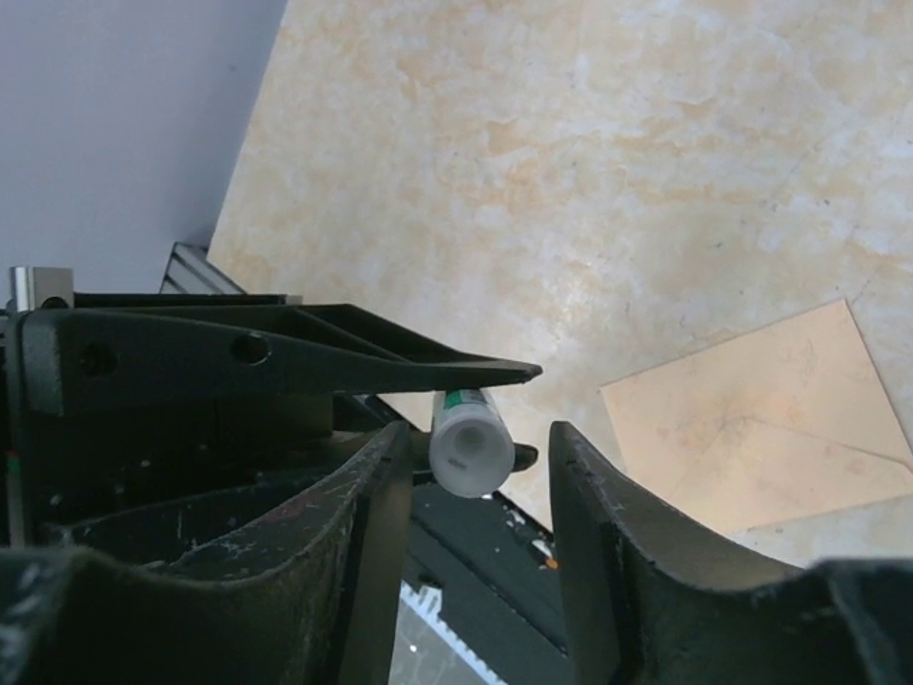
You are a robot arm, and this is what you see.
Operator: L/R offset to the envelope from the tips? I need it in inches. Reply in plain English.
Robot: Best guess: 6.4 inches to the right.
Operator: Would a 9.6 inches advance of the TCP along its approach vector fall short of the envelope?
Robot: no
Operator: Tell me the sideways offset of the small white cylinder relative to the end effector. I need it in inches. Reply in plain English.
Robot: About 0.1 inches to the left, I think.
